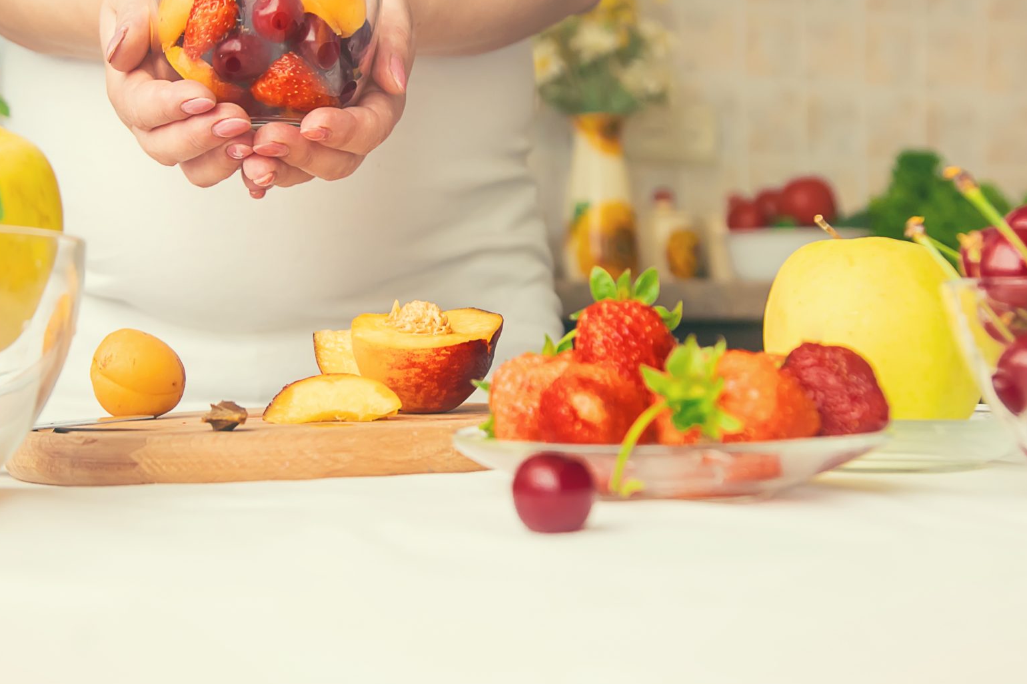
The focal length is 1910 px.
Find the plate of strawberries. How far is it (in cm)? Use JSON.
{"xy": [677, 407], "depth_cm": 72.5}
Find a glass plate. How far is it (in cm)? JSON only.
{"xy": [687, 461], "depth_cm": 72.9}
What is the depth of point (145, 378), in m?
0.99
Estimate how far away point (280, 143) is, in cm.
100.1
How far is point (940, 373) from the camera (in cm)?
91.5
